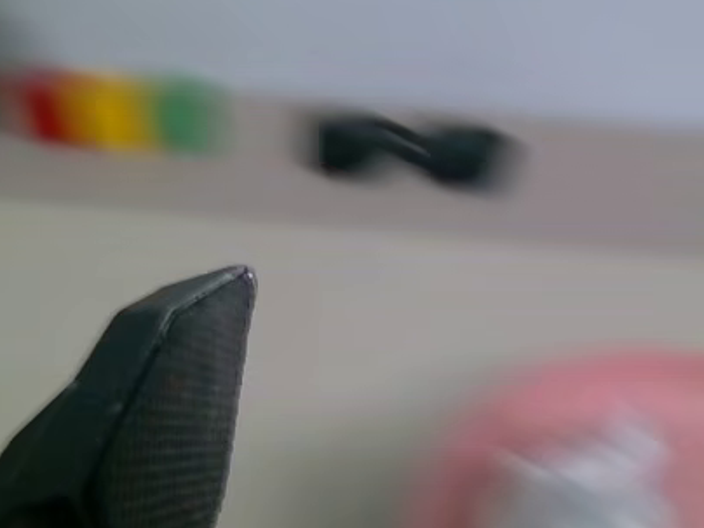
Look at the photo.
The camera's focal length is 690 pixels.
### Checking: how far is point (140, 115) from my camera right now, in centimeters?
It's about 47.5 centimeters away.

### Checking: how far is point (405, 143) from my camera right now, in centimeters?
It's about 45.6 centimeters away.

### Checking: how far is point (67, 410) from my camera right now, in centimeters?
It's about 6.5 centimeters away.

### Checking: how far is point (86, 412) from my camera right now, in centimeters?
It's about 6.5 centimeters away.

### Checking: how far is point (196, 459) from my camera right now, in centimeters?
It's about 8.0 centimeters away.

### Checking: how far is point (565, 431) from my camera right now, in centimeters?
It's about 23.5 centimeters away.

